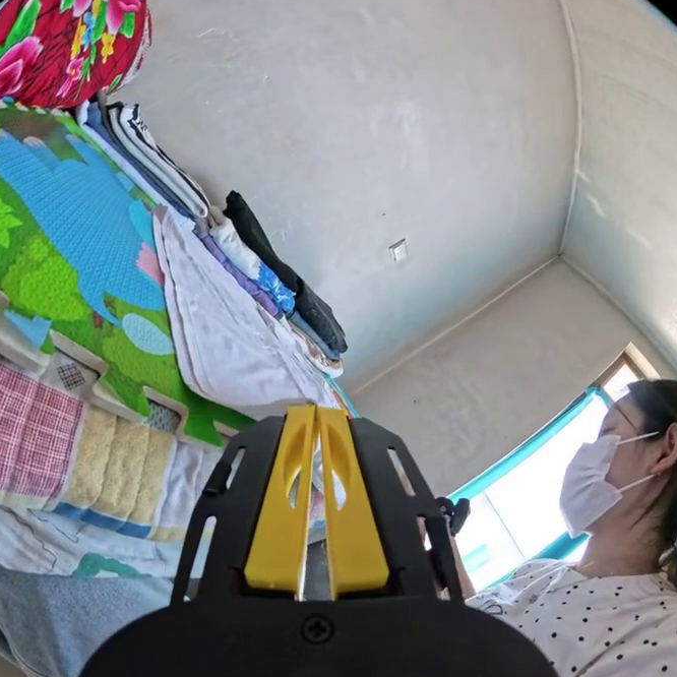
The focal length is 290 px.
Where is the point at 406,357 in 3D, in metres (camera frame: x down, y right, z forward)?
(0.142, 0.555, 2.326)

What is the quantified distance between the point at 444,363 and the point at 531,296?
3.333 ft

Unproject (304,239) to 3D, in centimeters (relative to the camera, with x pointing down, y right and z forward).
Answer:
(-45.6, -15.0, 128.5)

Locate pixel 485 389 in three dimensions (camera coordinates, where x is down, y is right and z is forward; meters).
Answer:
(0.336, 1.093, 1.947)

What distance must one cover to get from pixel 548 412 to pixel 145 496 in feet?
7.519

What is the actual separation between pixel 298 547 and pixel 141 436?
0.208 meters

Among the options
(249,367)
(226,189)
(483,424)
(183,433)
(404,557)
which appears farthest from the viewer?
(483,424)

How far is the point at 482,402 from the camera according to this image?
190.9cm

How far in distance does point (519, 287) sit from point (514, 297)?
0.431 ft

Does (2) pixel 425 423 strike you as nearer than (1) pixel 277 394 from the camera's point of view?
No

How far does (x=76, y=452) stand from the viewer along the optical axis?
136mm

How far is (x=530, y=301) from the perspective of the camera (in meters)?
2.163

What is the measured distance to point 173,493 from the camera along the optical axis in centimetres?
20.6

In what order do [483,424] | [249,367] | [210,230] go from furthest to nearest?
1. [483,424]
2. [210,230]
3. [249,367]

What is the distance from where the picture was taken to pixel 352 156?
3.644 feet

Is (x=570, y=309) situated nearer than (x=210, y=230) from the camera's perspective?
No

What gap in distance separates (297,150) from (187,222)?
2.072 feet

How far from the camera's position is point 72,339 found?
0.498 feet

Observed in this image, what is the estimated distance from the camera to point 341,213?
4.199 feet

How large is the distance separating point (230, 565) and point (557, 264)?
3.083 meters

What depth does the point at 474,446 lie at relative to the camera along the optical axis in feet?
5.827

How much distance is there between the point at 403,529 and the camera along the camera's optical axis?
0.203ft

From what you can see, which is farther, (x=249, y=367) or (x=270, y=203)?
(x=270, y=203)
